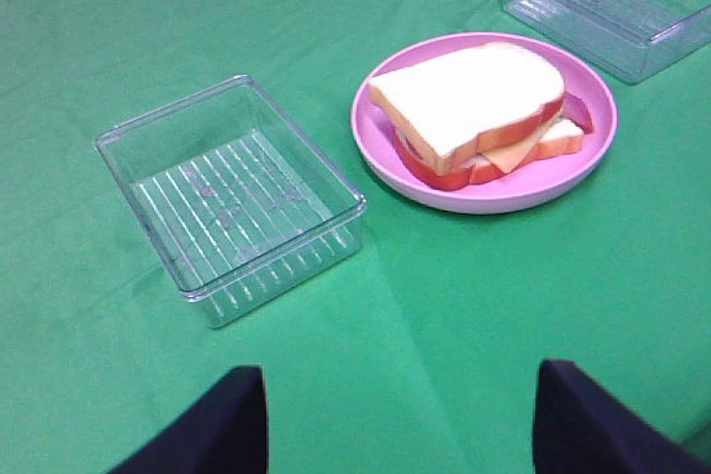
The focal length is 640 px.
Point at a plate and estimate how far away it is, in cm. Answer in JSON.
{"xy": [547, 178], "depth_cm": 49.8}
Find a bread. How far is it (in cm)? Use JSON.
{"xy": [464, 103], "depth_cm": 48.8}
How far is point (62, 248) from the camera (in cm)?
48.4
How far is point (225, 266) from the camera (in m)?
0.463
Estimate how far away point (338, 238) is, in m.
0.439
